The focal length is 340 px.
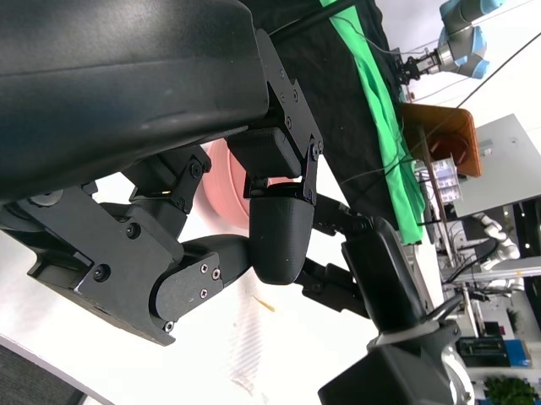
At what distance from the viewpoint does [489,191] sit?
147.8 cm

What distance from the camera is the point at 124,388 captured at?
0.22 metres

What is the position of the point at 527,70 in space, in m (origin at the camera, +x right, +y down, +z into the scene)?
(1.252, -0.658, 1.649)

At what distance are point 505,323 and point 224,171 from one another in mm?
3304

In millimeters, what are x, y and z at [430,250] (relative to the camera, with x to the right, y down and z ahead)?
(752, 231, 1613)

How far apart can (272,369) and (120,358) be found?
18.7cm

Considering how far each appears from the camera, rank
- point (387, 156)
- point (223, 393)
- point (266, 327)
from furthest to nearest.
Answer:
point (387, 156) > point (266, 327) > point (223, 393)

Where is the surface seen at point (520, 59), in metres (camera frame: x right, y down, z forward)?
(1.200, -0.702, 1.624)

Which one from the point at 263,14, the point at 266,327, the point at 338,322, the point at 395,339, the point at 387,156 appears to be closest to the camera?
the point at 395,339

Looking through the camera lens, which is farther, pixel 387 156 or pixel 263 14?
pixel 387 156

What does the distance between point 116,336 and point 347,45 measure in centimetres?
82.6

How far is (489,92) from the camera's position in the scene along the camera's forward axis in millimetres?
1722

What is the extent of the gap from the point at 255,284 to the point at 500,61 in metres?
1.87

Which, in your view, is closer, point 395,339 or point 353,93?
point 395,339

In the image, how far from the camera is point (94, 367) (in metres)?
0.20

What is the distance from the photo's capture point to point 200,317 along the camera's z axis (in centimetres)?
28.9

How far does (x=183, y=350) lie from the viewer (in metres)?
0.26

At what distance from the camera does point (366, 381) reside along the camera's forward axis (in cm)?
15.7

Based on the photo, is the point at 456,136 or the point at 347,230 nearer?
the point at 347,230

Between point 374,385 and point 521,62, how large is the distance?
2.04 metres

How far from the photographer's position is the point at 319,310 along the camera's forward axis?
0.49 metres

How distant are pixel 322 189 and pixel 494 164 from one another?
48.95 inches

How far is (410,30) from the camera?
156.9 centimetres
